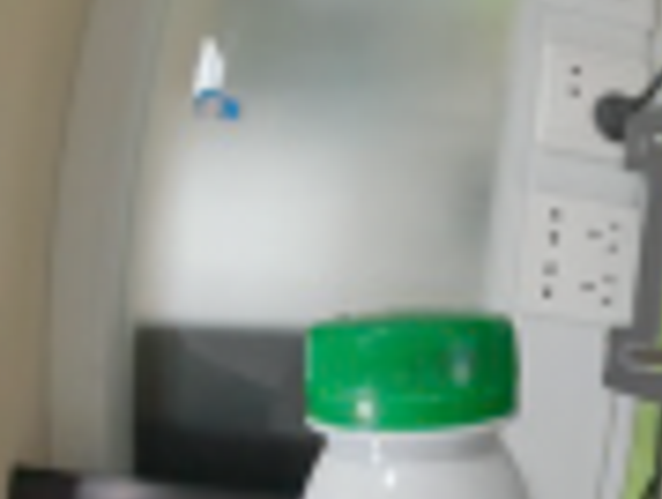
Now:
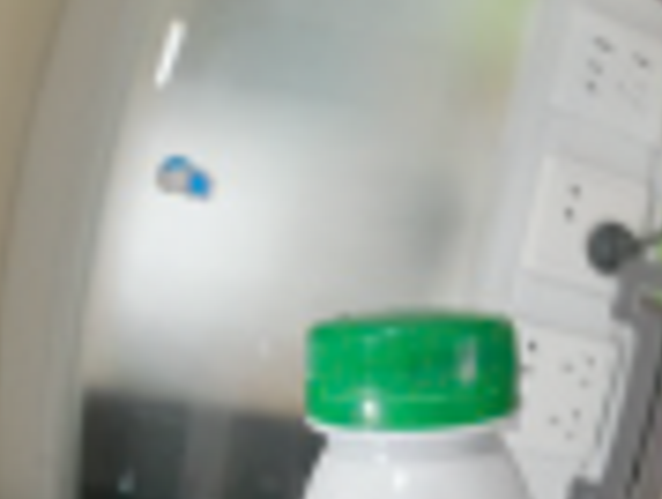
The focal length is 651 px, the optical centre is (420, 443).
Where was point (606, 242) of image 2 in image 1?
[610, 109]
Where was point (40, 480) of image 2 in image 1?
[93, 393]
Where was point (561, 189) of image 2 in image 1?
[563, 71]
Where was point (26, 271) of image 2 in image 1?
[75, 199]
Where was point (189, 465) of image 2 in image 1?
[237, 369]
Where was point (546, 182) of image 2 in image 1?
[547, 66]
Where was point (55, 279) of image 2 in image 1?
[103, 202]
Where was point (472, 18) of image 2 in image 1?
out of view
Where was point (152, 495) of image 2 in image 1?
[202, 403]
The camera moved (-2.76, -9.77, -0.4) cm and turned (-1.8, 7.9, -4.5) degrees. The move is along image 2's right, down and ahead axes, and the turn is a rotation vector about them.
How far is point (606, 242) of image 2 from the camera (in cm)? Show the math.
Match in image 1: (610, 109)
Lens distortion: too large to triangulate
Depth by eye ≈ 39.9 cm
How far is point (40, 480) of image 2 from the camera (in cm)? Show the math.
Match in image 1: (93, 393)
Lens distortion: too large to triangulate
Depth by eye ≈ 40.3 cm
